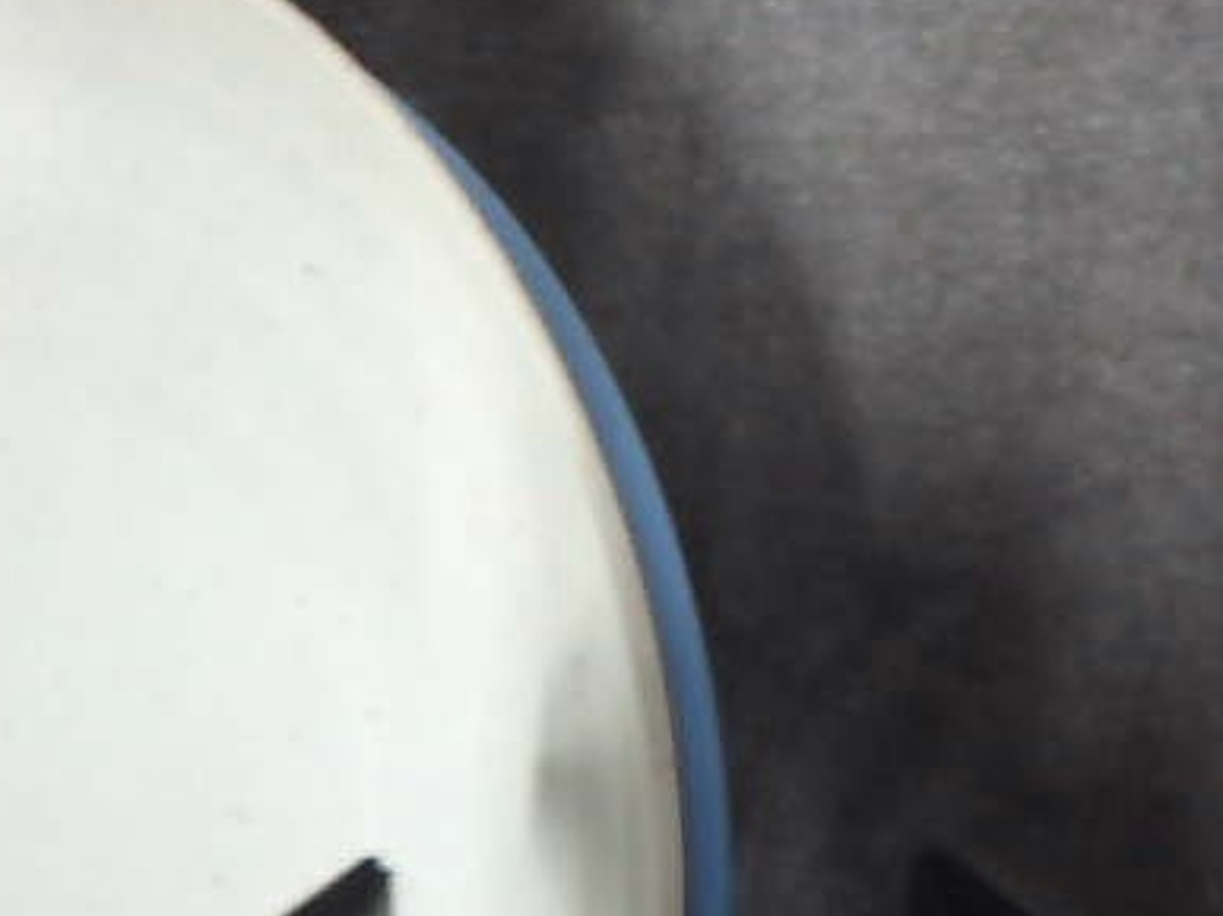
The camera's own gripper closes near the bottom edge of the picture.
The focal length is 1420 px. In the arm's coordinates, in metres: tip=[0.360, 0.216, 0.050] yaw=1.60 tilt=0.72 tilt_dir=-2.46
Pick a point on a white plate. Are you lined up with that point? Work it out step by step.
White plate: pixel (121, 546)
Going straight down, the gripper lands at: (662, 902)
Gap right in the picture ≈ -0.071 m
Gap up in the picture ≈ 0.037 m
Picture right, in the arm's axes = (cos(yaw), sin(yaw)) = (cos(1.60), sin(1.60)) = (-0.029, 1.000)
Picture up, in the arm's axes = (-sin(yaw), cos(yaw)) = (-1.000, -0.029)
Move = gap right × picture right + gap up × picture up = -0.071 × (-0.029, 1.000) + 0.037 × (-1.000, -0.029) = (-0.035, -0.072) m
Goal = tip + move = (0.360, 0.216) + (-0.035, -0.072) = (0.325, 0.144) m
Length of the move = √((-0.035)² + (-0.072)²) = 0.080 m
Lined up (within 0.02 m)? 0.080 ≥ 0.02, so no
